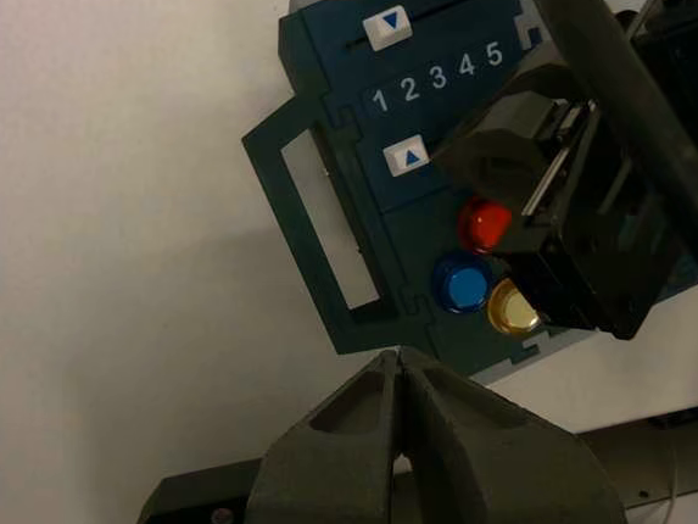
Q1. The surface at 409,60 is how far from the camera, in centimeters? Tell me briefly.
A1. Looking through the camera, the surface at 409,60 is about 24.8 centimeters away.

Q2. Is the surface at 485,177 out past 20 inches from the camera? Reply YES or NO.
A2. NO

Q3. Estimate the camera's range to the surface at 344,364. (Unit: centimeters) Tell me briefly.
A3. The surface at 344,364 sits 36.4 centimeters from the camera.

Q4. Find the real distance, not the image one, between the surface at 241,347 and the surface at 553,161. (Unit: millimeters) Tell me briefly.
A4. The distance from the surface at 241,347 to the surface at 553,161 is 247 millimeters.

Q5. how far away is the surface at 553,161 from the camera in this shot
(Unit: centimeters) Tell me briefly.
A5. From the viewpoint of this photo, the surface at 553,161 is 16.9 centimeters away.

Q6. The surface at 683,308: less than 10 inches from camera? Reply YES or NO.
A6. NO

